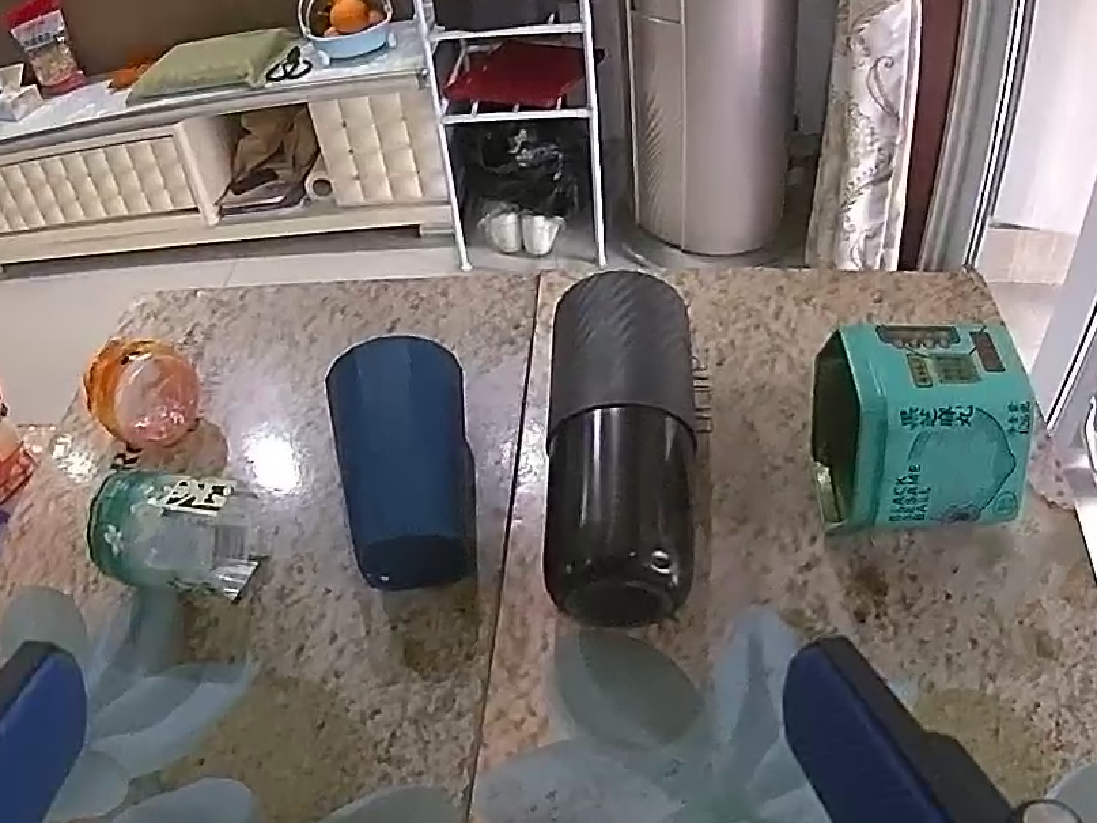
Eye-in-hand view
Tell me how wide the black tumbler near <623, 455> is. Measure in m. roughly 0.072 m
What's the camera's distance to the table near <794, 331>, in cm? roughly 50.1 cm
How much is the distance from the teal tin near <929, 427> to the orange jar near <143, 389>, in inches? roughly 16.9 in
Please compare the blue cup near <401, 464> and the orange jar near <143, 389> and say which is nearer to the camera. the blue cup
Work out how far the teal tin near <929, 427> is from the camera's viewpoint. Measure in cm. roughly 32.3 cm
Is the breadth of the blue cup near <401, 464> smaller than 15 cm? yep
